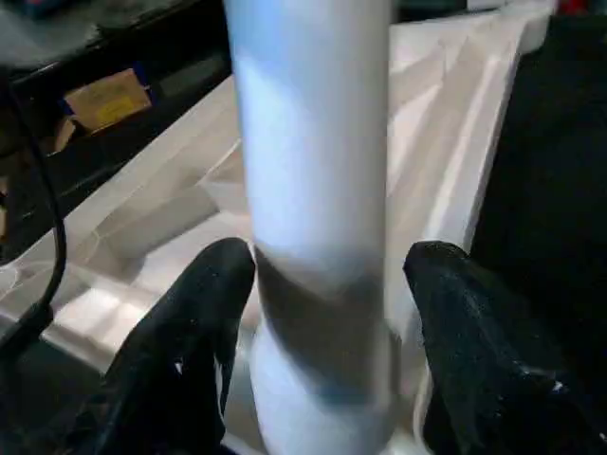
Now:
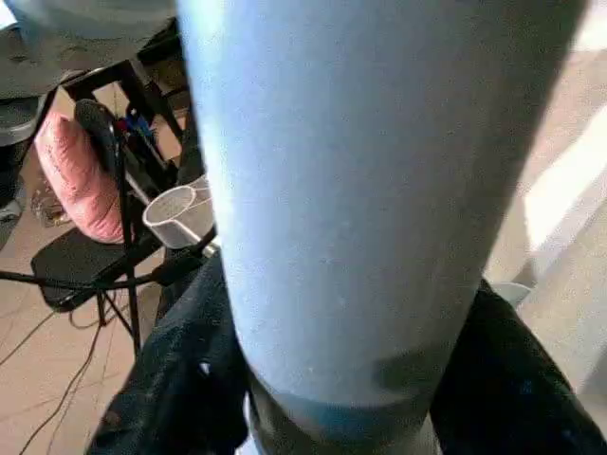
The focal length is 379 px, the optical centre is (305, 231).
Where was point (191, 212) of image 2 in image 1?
[16, 295]
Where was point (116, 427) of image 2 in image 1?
on the gripper
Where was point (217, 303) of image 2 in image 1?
on the gripper
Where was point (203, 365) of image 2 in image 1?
on the gripper
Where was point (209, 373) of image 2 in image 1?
on the gripper
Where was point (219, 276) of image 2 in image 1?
on the gripper
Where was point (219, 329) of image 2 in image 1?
on the gripper
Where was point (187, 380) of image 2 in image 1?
on the gripper
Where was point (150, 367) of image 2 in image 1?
on the gripper
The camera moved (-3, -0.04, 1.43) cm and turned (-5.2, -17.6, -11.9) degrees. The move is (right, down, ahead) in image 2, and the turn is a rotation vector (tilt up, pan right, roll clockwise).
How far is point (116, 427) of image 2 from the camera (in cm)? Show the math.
Match in image 1: it moves with the camera, so can't triangulate
Depth by eye ≈ 5.4 cm
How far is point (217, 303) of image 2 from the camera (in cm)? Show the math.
Match in image 1: it moves with the camera, so can't triangulate
Depth by eye ≈ 7.5 cm
